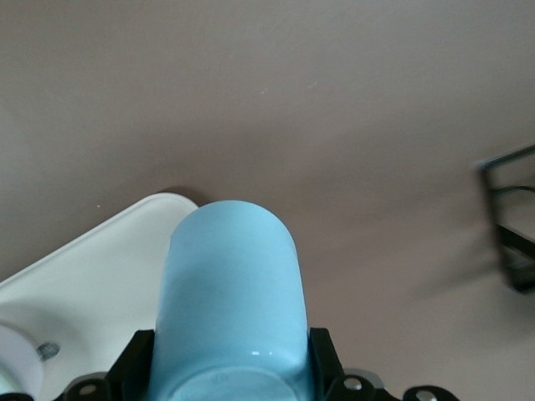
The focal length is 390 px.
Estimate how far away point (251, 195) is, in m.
0.328
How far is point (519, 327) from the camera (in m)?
0.378
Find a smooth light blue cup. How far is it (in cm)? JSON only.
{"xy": [232, 372], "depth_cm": 11.6}
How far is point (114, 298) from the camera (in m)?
0.347
